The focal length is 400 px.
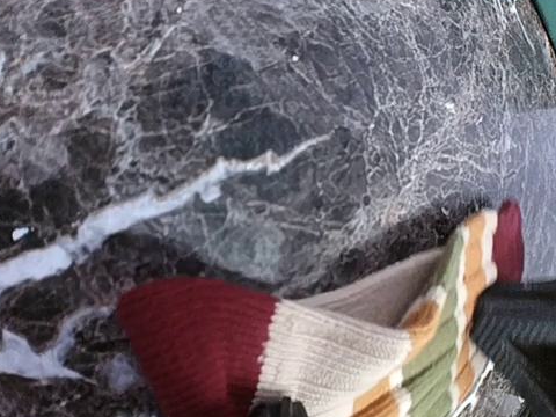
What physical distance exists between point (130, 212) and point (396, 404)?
10.7cm

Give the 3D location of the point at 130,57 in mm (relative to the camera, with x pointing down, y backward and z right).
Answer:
(-29, -68, -28)

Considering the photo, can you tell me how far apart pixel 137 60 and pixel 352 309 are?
0.280 ft

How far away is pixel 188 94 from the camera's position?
7.7 centimetres

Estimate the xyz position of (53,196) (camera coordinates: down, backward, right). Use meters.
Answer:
(-0.002, -0.063, -0.040)

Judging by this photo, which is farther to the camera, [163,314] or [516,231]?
[516,231]

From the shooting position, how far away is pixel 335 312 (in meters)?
0.11

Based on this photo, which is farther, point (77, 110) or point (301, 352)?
point (301, 352)

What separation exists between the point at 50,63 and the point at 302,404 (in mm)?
89

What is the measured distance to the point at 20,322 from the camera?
60 millimetres

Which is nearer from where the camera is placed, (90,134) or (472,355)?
(90,134)

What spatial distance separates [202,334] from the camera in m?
0.08

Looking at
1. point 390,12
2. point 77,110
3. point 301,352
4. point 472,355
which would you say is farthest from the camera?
point 472,355

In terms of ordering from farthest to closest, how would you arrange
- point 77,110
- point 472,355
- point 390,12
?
point 472,355 → point 390,12 → point 77,110

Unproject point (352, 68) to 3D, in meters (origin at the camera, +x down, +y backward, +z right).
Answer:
(-0.039, -0.106, 0.021)

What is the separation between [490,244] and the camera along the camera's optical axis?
0.503 feet

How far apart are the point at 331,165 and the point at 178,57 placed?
49 millimetres

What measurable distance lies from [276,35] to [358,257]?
66 millimetres

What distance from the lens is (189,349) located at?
0.249ft

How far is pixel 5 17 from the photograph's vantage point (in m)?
0.05

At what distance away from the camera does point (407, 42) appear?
0.400 ft

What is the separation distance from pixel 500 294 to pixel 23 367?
0.16 meters

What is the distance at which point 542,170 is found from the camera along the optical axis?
0.24m
